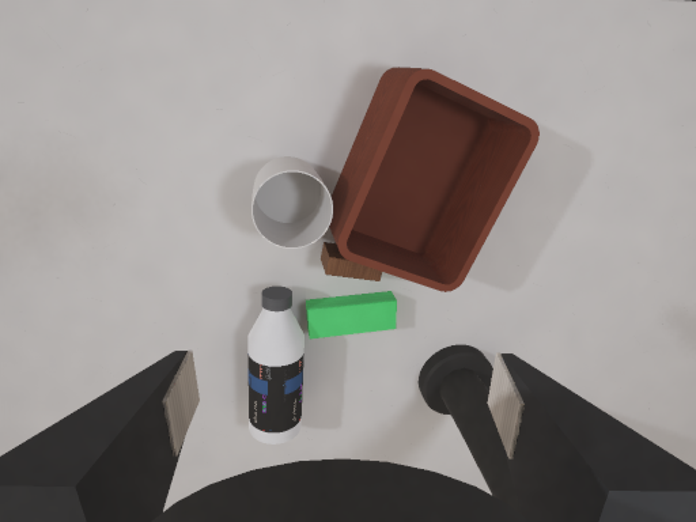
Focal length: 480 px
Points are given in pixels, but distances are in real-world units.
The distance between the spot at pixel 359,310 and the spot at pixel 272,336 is 95 mm.
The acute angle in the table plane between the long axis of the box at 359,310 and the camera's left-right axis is 2 deg.
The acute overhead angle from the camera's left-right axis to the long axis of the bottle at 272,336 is 86 deg.
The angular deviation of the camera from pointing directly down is 25 deg.
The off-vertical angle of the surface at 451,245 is 0 deg.
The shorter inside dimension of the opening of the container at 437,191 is 111 mm.
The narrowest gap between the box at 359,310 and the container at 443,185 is 44 mm.
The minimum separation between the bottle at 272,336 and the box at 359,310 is 6 mm.
